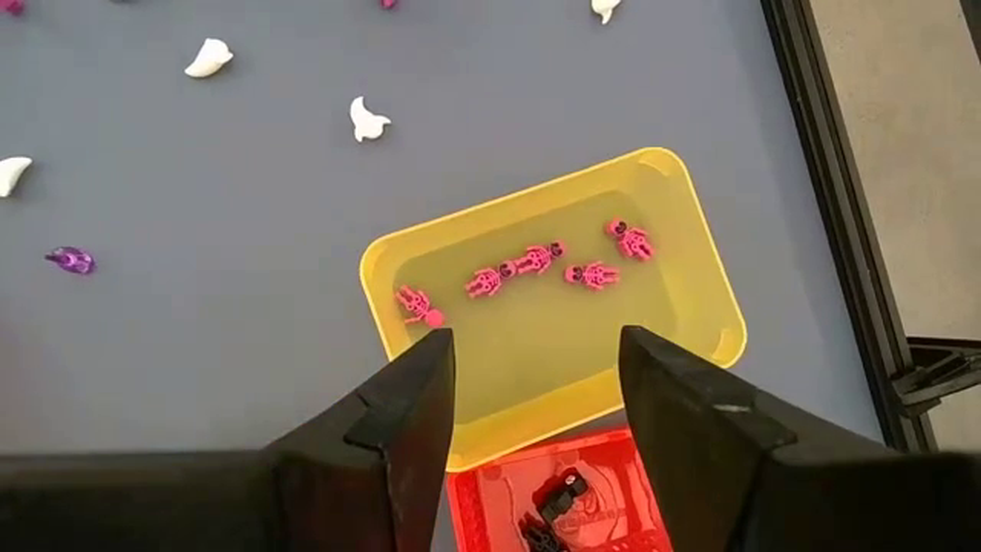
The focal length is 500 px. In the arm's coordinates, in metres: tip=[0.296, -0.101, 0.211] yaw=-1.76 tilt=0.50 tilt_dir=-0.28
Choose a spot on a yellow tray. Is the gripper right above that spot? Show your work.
Yellow tray: at (537, 335)
Going straight down, the gripper lands at: (488, 350)
Offset right in the image ≈ 0.032 m
Offset up in the image ≈ 0.010 m
Image right, in the arm's axes = (cos(yaw), sin(yaw)) = (cos(-1.76), sin(-1.76)) = (-0.188, -0.982)
Image up, in the arm's axes = (-sin(yaw), cos(yaw)) = (0.982, -0.188)
Move = offset right × image right + offset up × image up = 0.032 × (-0.188, -0.982) + 0.010 × (0.982, -0.188) = (0.004, -0.033) m
Target = tip + move = (0.296, -0.101) + (0.004, -0.033) = (0.300, -0.134) m
Distance to move = √(0.004² + (-0.033)²) = 0.033 m
Lined up (within 0.02 m)? 0.033 ≥ 0.02, so no
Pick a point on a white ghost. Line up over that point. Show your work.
White ghost: at (370, 123)
Going straight down, the gripper lands at: (488, 350)
Offset right in the image ≈ -0.076 m
Offset up in the image ≈ 0.144 m
Image right, in the arm's axes = (cos(yaw), sin(yaw)) = (cos(-1.76), sin(-1.76)) = (-0.188, -0.982)
Image up, in the arm's axes = (-sin(yaw), cos(yaw)) = (0.982, -0.188)
Move = offset right × image right + offset up × image up = -0.076 × (-0.188, -0.982) + 0.144 × (0.982, -0.188) = (0.156, 0.048) m
Target = tip + move = (0.296, -0.101) + (0.156, 0.048) = (0.452, -0.053) m
Distance to move = √(0.156² + 0.048²) = 0.163 m
Lined up before moving (within 0.02 m)? 0.163 ≥ 0.02, so no
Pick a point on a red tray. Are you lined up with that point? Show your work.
Red tray: at (610, 522)
Going straight down, the gripper lands at: (488, 350)
Offset right in the image ≈ 0.079 m
Offset up in the image ≈ -0.109 m
Image right, in the arm's axes = (cos(yaw), sin(yaw)) = (cos(-1.76), sin(-1.76)) = (-0.188, -0.982)
Image up, in the arm's axes = (-sin(yaw), cos(yaw)) = (0.982, -0.188)
Move = offset right × image right + offset up × image up = 0.079 × (-0.188, -0.982) + (-0.109) × (0.982, -0.188) = (-0.122, -0.057) m
Target = tip + move = (0.296, -0.101) + (-0.122, -0.057) = (0.174, -0.158) m
Distance to move = √((-0.122)² + (-0.057)²) = 0.135 m
Lined up (within 0.02 m)? 0.135 ≥ 0.02, so no
